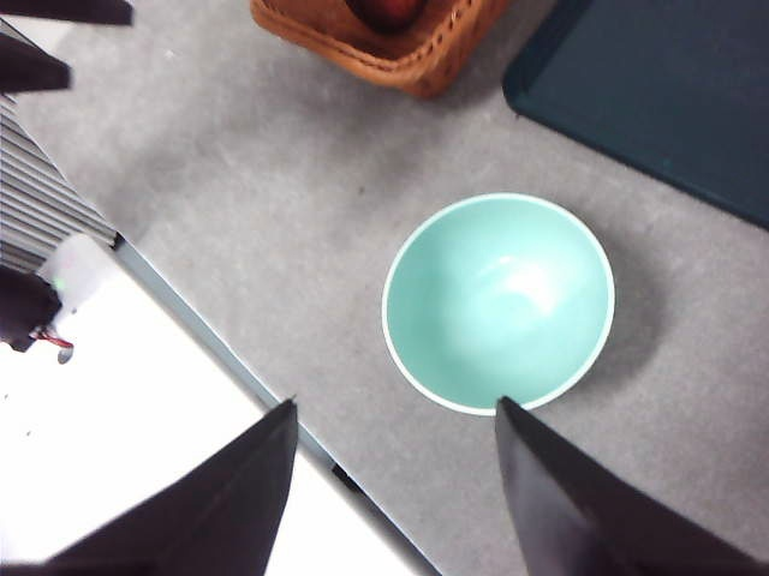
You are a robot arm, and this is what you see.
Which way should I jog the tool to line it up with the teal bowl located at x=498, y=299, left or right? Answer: right
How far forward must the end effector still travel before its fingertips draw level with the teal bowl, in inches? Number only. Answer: 8.1
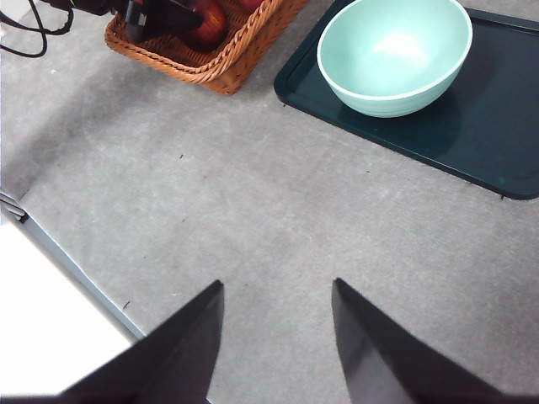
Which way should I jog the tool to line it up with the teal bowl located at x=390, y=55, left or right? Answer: right
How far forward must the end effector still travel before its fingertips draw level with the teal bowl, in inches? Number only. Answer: 11.2
